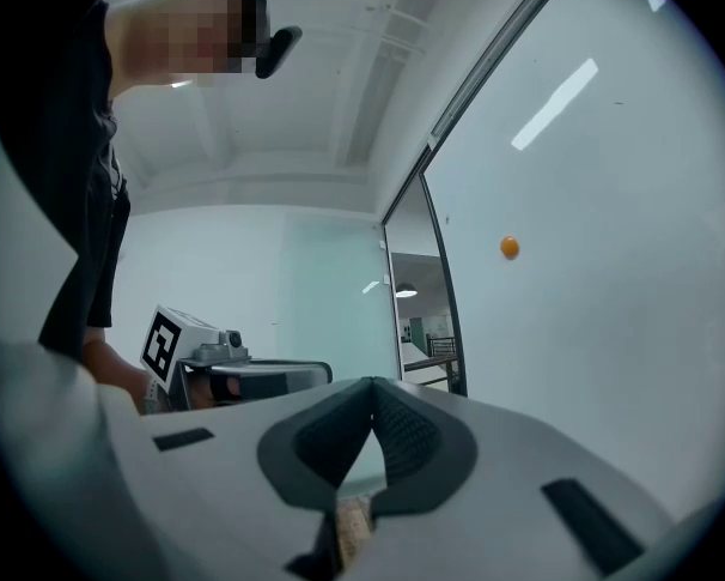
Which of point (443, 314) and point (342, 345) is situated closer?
point (342, 345)

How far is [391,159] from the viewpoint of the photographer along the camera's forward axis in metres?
1.387

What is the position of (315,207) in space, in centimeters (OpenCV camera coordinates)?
(-46.1, -79.3, 162.2)

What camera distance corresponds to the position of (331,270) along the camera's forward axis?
147.9 cm

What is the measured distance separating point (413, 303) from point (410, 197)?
8.666ft

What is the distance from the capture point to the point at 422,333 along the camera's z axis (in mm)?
4288

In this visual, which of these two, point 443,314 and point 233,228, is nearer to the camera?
point 233,228

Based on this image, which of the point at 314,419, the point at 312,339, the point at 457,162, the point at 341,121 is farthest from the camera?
the point at 341,121

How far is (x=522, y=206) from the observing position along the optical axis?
0.201 metres

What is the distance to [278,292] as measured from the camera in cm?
134.3

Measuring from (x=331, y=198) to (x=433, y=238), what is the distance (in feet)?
4.417

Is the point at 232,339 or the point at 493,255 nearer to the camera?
the point at 232,339

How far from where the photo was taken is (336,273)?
1482 mm

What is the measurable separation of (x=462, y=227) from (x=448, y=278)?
0.120 m

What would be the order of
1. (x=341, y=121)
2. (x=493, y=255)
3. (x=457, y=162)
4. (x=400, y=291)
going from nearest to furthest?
(x=493, y=255), (x=457, y=162), (x=341, y=121), (x=400, y=291)

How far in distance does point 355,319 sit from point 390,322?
0.304 metres

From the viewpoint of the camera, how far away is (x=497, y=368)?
25.3 cm

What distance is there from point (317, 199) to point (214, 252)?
3.936 feet

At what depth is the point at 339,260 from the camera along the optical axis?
4.970ft

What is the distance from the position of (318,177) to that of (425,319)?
3.694m

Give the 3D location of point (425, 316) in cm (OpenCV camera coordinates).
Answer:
(152.6, 64.7, 420.2)

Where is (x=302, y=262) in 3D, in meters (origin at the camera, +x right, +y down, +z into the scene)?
(-0.497, -0.224, 1.436)

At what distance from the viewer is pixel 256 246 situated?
4.599 feet
